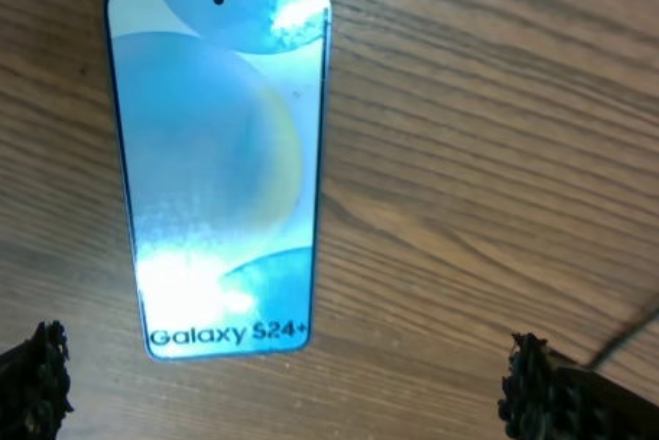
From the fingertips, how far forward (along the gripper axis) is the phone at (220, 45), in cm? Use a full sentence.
In the pointing direction, the distance still to close between the jaws and the phone is 9.5 centimeters.
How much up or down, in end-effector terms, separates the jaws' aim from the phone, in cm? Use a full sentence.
The up/down move of the end effector in its own frame that lines it up with the phone is 4.8 centimeters up.
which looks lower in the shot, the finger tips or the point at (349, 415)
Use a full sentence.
In the shot, the point at (349, 415) appears lower than the finger tips.
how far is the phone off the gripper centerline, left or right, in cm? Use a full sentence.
Measured sideways from the fingers, the position of the phone is 2.4 centimeters to the left.
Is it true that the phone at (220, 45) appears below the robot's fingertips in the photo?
No.
